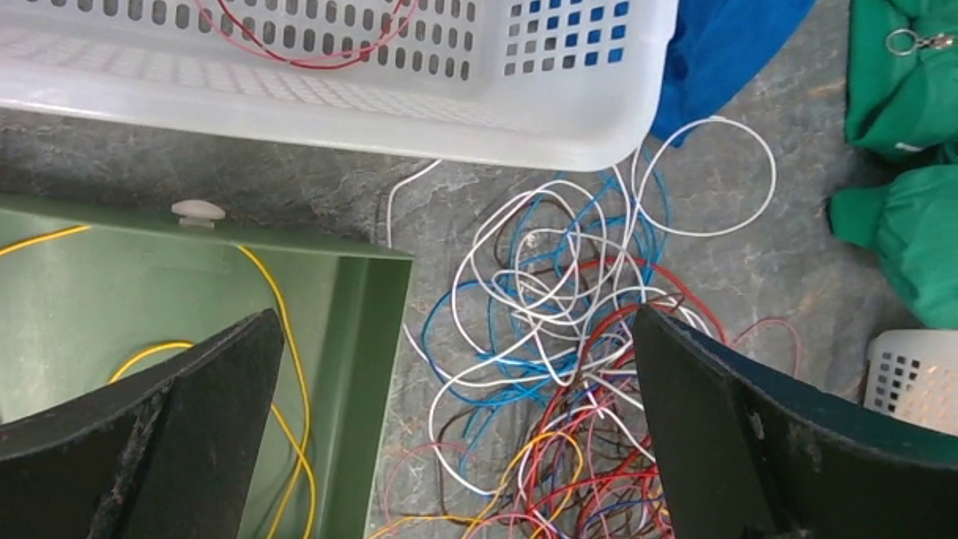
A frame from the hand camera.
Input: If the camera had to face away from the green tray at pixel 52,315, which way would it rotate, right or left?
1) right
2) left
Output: 1) right
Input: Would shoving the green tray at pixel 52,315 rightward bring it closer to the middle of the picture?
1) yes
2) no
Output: 1) yes
